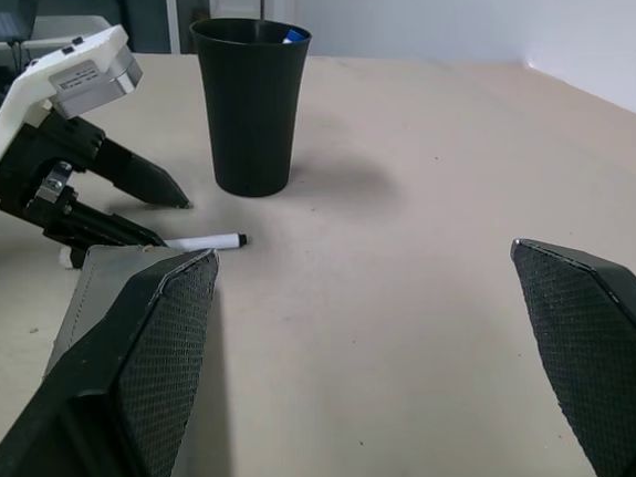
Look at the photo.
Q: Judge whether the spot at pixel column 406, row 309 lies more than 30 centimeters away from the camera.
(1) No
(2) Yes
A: (1) No
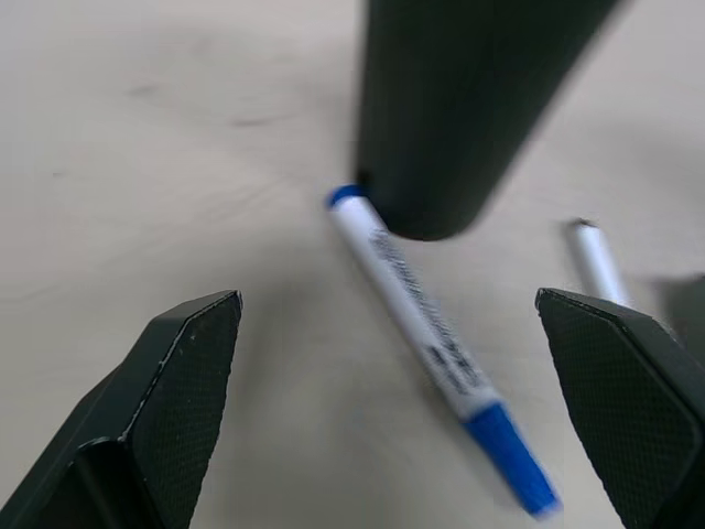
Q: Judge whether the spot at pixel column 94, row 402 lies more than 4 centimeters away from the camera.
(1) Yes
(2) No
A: (1) Yes
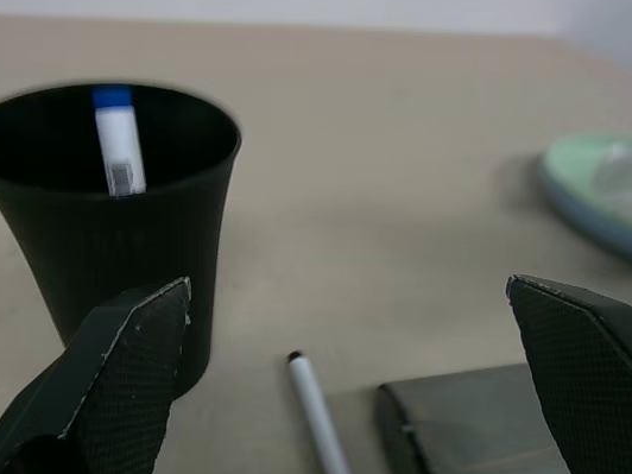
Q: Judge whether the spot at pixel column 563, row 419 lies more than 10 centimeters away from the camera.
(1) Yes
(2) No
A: (2) No
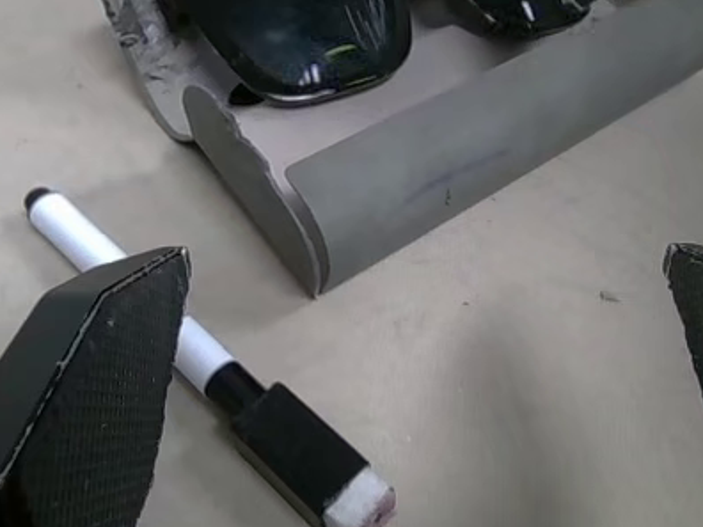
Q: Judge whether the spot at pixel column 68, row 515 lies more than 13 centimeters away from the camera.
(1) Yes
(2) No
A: (2) No
